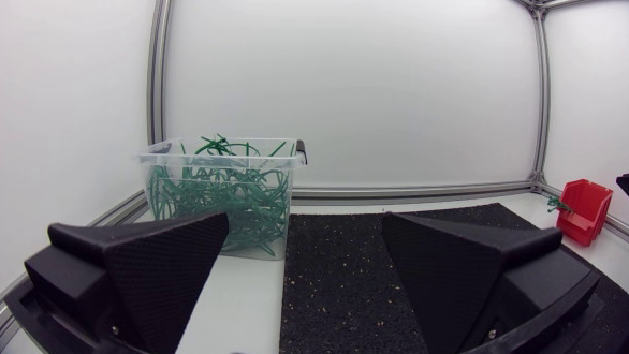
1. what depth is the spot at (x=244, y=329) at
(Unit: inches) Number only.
9.2
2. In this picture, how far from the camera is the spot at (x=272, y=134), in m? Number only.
0.606
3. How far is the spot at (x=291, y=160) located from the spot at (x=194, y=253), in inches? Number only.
9.5
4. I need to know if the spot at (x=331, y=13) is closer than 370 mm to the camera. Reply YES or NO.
NO.
